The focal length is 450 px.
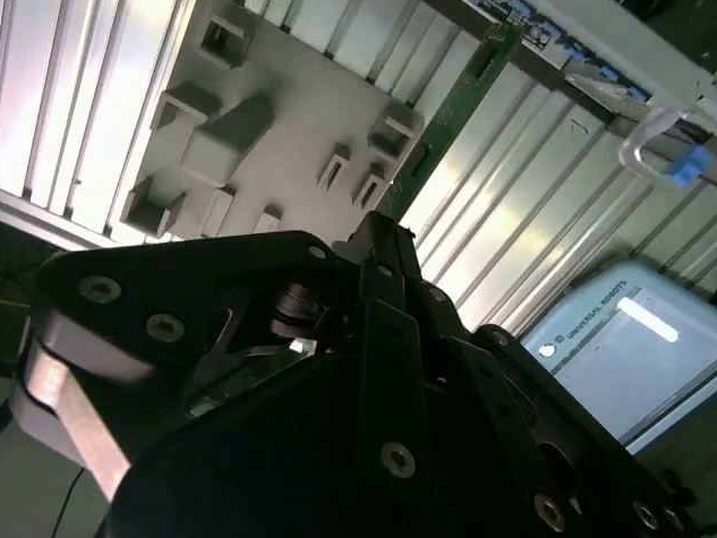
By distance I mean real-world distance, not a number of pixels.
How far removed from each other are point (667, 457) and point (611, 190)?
1.989 meters

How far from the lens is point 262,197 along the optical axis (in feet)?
1.382

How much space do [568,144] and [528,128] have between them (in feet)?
0.133

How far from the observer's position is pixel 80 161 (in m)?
0.415

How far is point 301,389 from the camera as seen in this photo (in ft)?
0.258

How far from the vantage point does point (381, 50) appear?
36.4 cm

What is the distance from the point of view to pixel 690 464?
189.7cm

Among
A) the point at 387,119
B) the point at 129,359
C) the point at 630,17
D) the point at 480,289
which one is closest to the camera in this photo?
the point at 129,359

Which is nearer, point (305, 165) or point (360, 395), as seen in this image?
point (360, 395)

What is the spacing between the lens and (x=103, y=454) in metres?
0.066

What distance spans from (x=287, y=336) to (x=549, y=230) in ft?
1.304

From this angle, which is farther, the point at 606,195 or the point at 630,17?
the point at 606,195

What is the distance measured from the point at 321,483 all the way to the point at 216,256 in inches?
2.07

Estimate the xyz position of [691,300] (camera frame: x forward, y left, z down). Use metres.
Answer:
(0.451, -0.336, 0.032)

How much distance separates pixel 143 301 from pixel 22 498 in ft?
6.254

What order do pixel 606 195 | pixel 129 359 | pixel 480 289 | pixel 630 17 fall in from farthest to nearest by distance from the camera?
pixel 480 289 → pixel 606 195 → pixel 630 17 → pixel 129 359

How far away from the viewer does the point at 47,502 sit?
1.496m

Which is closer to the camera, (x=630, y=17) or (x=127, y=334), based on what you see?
(x=127, y=334)

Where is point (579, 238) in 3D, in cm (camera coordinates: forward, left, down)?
(44.9, -22.1, -3.1)

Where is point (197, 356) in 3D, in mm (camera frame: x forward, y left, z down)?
(72, 26, 14)

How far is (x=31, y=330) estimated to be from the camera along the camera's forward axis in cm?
7.2

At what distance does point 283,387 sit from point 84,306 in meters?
0.034

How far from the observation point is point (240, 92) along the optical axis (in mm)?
376
